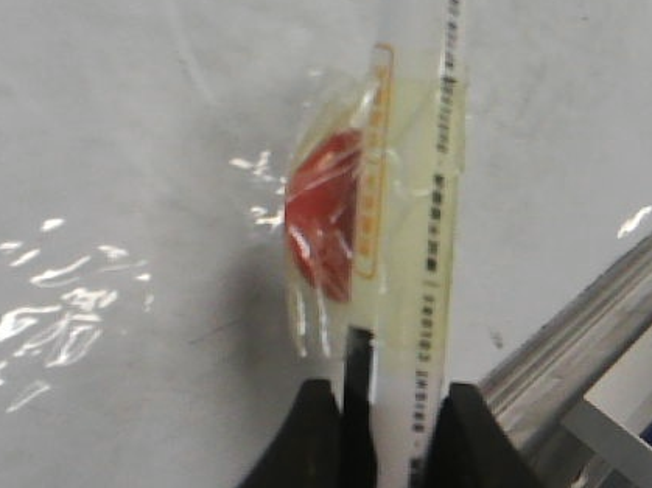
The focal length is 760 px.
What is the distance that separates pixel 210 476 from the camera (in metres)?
0.151

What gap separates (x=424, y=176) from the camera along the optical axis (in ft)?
0.354

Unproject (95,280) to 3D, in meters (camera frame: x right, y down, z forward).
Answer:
(-0.041, 0.006, 0.141)

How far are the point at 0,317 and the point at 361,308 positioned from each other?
0.202ft

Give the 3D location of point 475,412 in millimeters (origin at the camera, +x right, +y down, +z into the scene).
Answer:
(20, 22, 102)

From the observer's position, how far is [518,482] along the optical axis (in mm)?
84

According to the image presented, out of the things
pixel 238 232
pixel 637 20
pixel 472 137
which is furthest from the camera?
pixel 637 20

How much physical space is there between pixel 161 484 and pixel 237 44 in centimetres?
8.8

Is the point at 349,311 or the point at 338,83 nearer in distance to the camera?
the point at 349,311

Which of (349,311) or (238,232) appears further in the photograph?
(238,232)

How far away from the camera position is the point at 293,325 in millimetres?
141

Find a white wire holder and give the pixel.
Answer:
(632, 437)

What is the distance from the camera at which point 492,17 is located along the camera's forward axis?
207 mm

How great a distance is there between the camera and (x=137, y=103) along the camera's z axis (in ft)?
0.489

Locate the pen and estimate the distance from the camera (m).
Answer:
(420, 114), 0.108 m

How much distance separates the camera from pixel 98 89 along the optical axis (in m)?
0.145

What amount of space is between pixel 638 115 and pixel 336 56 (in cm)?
11.9

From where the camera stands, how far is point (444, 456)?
0.096m

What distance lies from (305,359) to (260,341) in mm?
11
